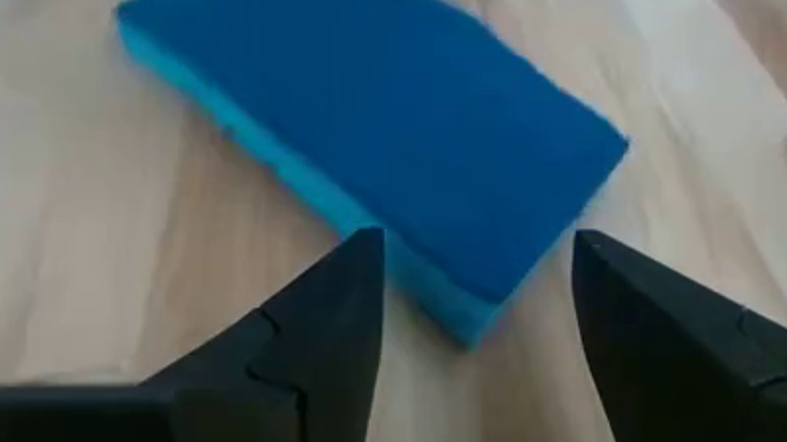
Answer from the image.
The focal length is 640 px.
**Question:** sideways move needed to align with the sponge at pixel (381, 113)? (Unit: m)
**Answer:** 0.019 m left

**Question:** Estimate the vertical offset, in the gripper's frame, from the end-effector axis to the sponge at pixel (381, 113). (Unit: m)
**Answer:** 0.013 m up

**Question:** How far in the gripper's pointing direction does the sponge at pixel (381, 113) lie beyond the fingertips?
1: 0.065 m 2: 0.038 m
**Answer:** 2

